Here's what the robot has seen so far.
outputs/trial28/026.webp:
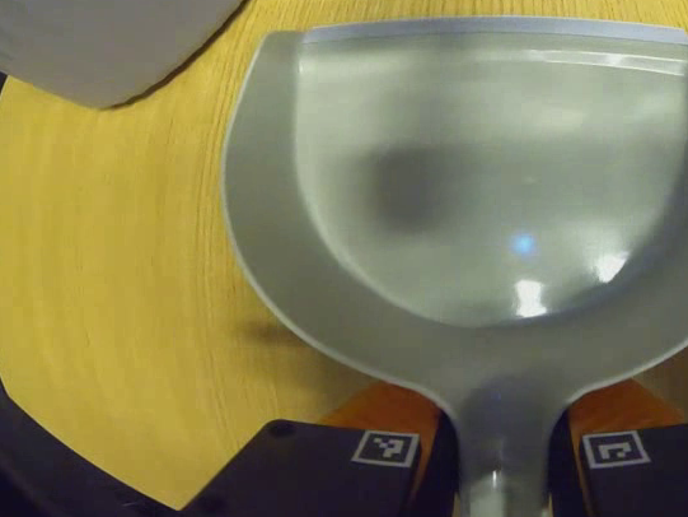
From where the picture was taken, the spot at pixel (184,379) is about 19.6 cm away.
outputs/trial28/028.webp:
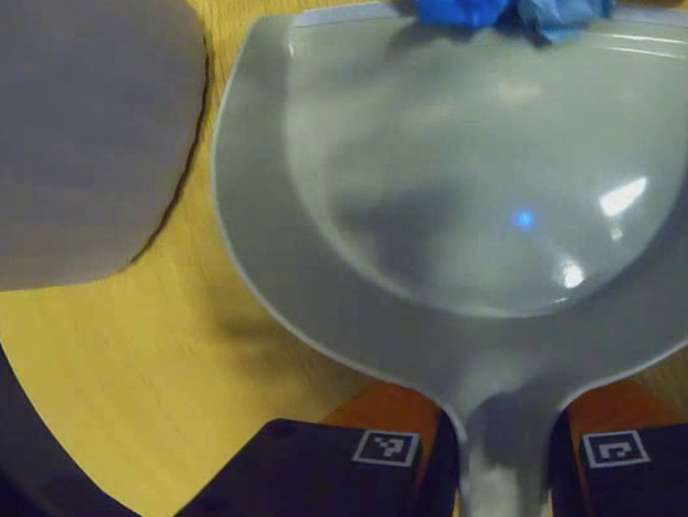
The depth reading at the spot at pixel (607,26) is 11.2 cm.
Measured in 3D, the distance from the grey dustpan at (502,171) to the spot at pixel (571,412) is 10.2 cm.
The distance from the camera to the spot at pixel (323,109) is 16.5 cm.
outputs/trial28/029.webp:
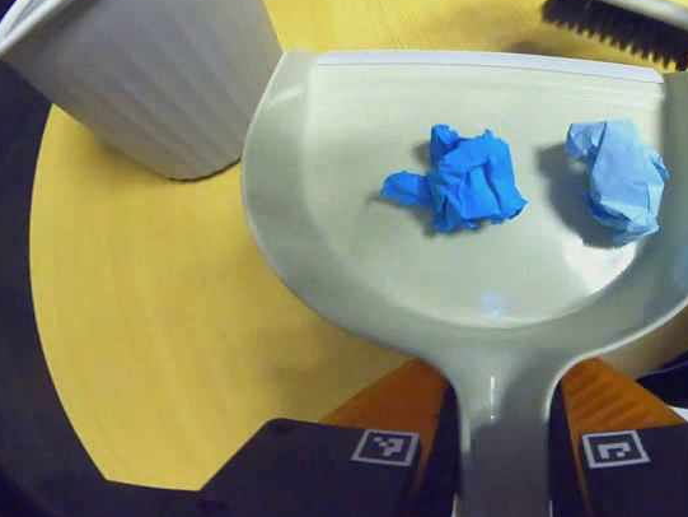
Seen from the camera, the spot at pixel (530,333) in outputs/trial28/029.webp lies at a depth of 13.0 cm.
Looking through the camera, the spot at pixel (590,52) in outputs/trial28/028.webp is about 11.9 cm away.
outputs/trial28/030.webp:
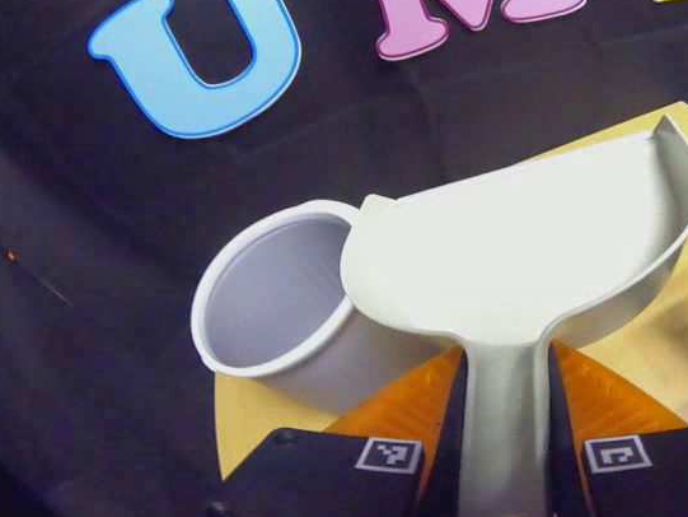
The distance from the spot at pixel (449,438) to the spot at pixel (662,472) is 5.2 cm.
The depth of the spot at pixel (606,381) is 9.7 cm.
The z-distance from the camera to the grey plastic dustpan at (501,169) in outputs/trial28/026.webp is 13.8 cm.
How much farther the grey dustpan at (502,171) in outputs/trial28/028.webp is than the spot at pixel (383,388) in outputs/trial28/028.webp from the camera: 2.1 cm.
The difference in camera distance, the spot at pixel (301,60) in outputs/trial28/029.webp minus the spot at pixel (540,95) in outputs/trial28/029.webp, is 2.6 cm.
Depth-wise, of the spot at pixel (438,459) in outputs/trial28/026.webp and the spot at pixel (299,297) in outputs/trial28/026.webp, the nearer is the spot at pixel (438,459) in outputs/trial28/026.webp.
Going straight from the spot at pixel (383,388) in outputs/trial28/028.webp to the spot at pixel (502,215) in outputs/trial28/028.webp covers 8.4 cm.
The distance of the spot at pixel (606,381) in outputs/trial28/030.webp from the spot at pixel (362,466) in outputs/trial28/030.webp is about 7.5 cm.
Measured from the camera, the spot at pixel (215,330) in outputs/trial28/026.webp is 18.5 cm away.
